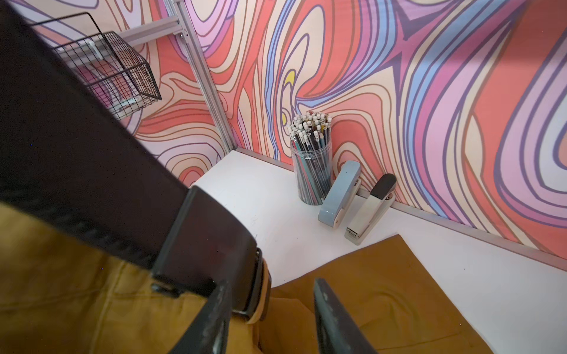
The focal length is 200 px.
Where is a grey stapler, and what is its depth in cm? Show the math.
Pixel: (381, 199)
Opposite edges: (352, 241), (395, 176)
Span in pixels = √((395 - 352)² + (241 - 176)²) = 78 px
True span ≈ 15.5 cm
Depth = focal length · true span / span in pixels = 200 · 15.5 / 78 = 39.7 cm
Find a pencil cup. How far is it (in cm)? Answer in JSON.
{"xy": [311, 162], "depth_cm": 40.2}
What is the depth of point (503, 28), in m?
0.24
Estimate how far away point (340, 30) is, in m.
0.34
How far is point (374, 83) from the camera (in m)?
0.36
